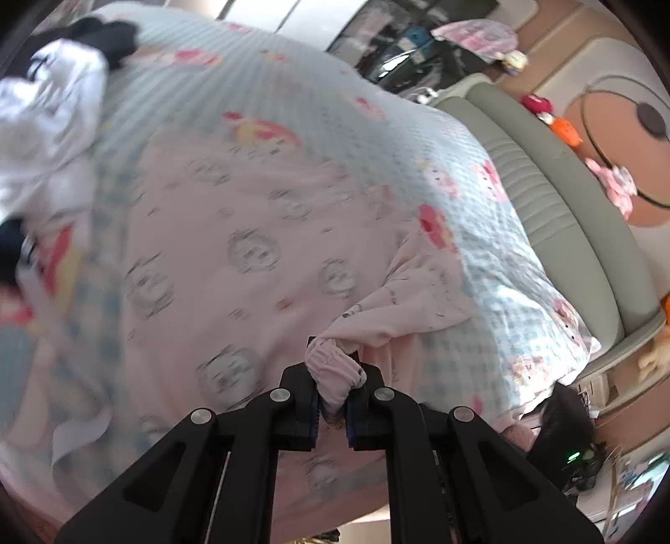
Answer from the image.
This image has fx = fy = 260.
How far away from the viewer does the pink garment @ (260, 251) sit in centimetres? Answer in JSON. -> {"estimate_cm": 20.2}
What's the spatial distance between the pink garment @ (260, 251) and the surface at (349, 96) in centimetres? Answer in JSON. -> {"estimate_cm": 74.7}
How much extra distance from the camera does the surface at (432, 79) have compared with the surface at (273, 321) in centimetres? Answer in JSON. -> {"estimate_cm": 140.0}
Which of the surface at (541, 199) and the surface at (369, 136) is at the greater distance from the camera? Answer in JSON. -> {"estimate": "surface at (541, 199)"}
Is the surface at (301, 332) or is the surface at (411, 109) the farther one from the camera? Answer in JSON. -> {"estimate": "surface at (411, 109)"}
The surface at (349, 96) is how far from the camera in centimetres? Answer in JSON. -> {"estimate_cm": 67.8}
